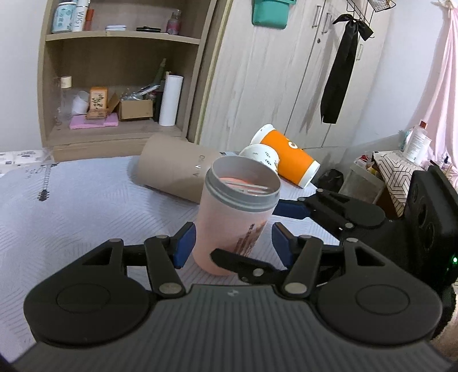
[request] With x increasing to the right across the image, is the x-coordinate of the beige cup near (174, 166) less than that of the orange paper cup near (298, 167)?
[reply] yes
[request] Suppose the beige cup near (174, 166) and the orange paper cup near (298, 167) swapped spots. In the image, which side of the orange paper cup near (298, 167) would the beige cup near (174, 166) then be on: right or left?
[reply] right
